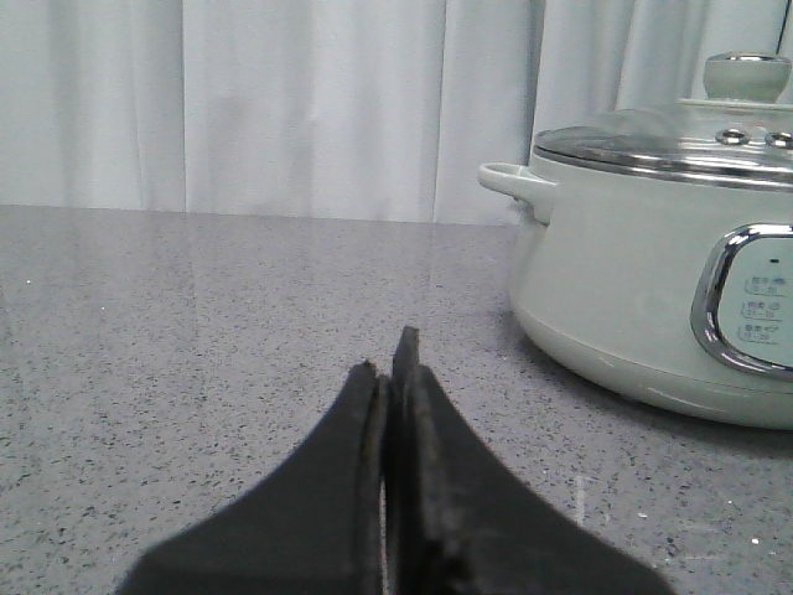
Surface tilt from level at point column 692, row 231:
84 deg
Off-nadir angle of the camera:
70 deg
